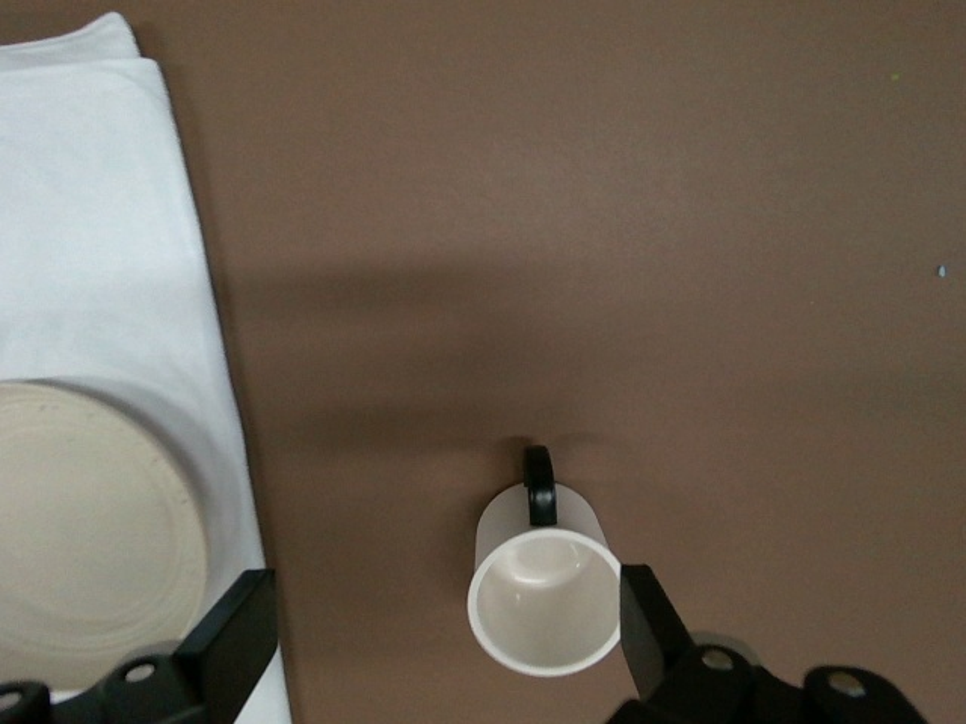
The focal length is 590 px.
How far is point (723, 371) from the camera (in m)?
0.395
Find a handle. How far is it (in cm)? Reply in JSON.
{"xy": [538, 471], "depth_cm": 35.1}
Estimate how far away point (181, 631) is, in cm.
41.3
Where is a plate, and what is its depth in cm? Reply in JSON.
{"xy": [101, 531], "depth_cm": 40.7}
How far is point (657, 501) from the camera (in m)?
0.415
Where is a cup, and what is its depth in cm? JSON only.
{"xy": [545, 589], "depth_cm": 42.4}
